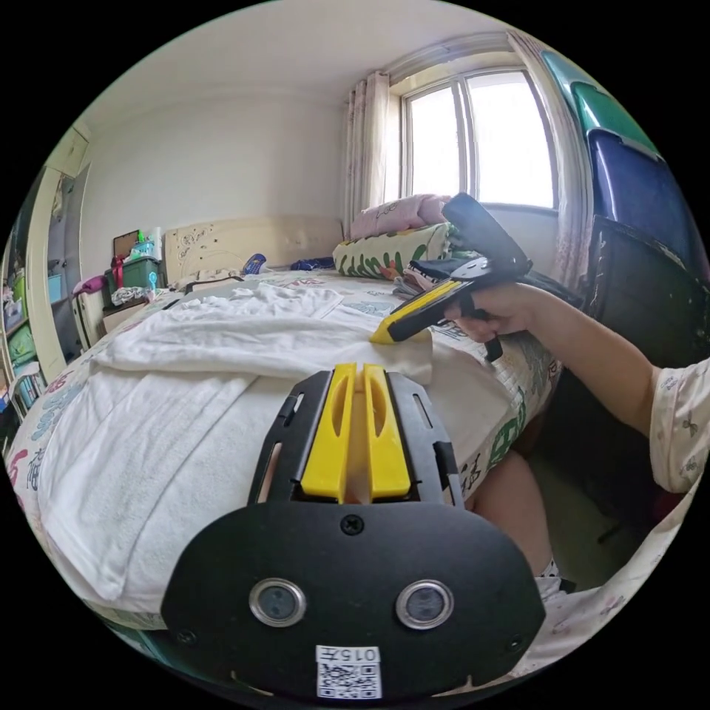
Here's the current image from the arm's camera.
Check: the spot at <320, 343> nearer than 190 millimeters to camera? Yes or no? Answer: no
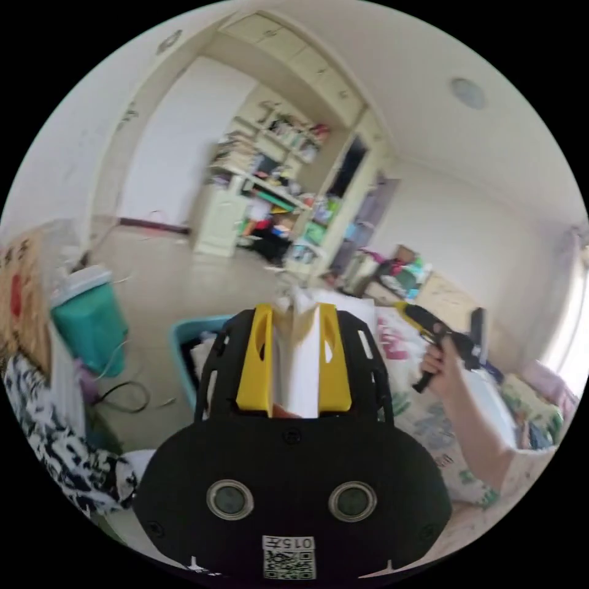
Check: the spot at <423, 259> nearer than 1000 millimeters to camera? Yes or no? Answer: no
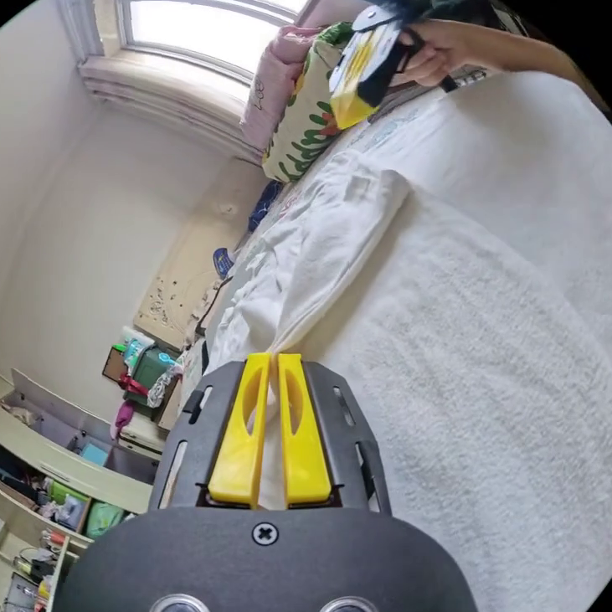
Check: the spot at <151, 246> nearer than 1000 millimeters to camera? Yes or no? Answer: no
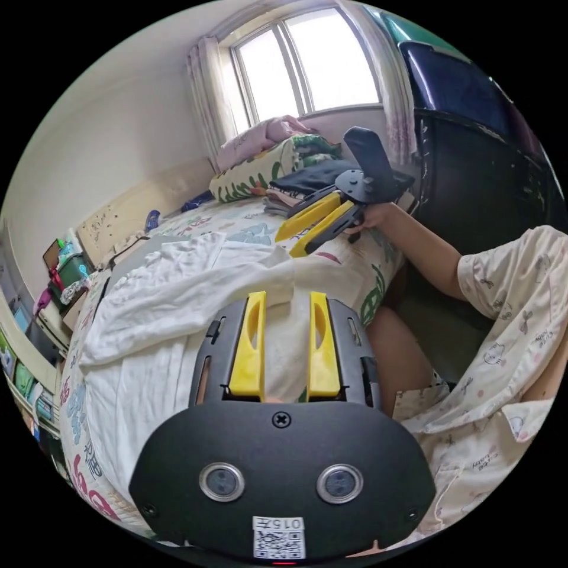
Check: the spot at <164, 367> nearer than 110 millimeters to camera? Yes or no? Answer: no
